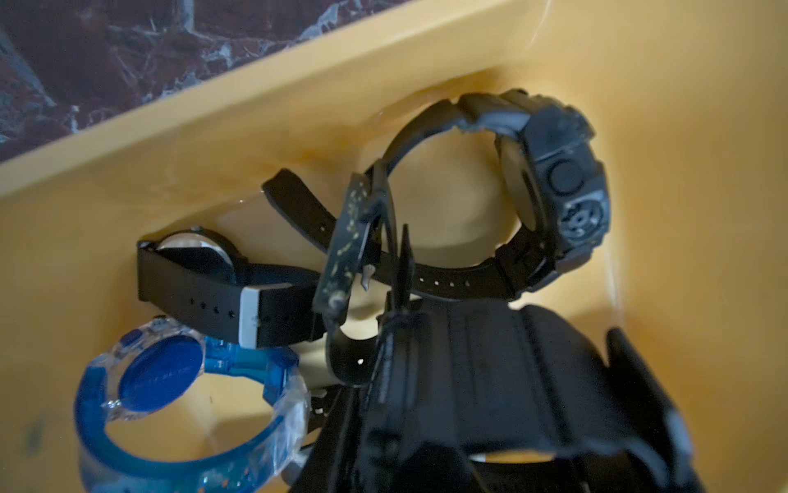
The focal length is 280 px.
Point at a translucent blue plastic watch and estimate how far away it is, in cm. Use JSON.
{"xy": [143, 374], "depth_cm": 10.6}
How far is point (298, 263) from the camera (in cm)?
12.8
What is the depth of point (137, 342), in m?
0.11
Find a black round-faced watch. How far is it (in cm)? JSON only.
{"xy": [244, 303], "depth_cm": 9.5}
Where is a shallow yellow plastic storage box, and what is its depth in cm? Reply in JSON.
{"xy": [671, 72], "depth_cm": 8.2}
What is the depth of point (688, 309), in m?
0.11
